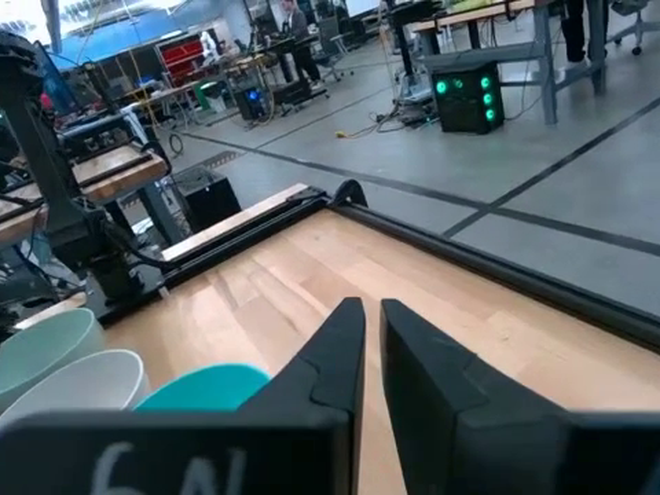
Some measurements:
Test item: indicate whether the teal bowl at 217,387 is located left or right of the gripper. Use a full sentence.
Aligning the TCP with the teal bowl at 217,387 requires a shift to the left.

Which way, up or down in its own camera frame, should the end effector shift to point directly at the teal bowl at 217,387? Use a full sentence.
In the wrist camera frame, the gripper points at the teal bowl at 217,387 by going down.

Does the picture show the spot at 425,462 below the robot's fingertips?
Yes.

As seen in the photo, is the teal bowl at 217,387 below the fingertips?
Yes.

